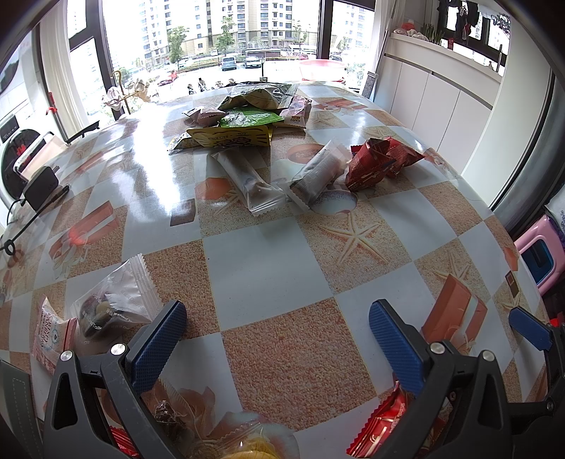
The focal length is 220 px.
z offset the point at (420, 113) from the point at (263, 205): 38 inches
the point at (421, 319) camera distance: 4 inches
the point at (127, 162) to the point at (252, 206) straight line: 8 inches
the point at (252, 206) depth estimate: 6 inches
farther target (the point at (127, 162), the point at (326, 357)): The point at (127, 162)
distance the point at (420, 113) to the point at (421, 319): 66 inches
